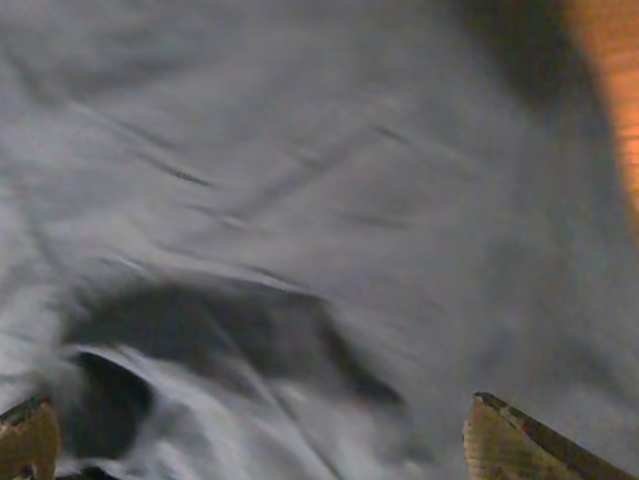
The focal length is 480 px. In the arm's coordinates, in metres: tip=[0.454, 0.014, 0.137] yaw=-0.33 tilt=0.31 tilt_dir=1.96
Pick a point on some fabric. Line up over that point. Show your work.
Fabric: at (238, 221)
Going straight down, the gripper lands at: (321, 274)
Gap right in the image ≈ -0.042 m
Gap up in the image ≈ 0.026 m
Image right, in the arm's axes = (cos(yaw), sin(yaw)) = (cos(-0.33), sin(-0.33)) = (0.946, -0.324)
Image up, in the arm's axes = (-sin(yaw), cos(yaw)) = (0.324, 0.946)
Move = gap right * image right + gap up * image up = -0.042 * (0.946, -0.324) + 0.026 * (0.324, 0.946) = (-0.031, 0.038) m
Target = tip + move = (0.454, 0.014) + (-0.031, 0.038) = (0.423, 0.052) m
Length of the move = sqrt((-0.031)^2 + 0.038^2) = 0.049 m
Already lined up (within 0.02 m)? 0.049 >= 0.02, so no
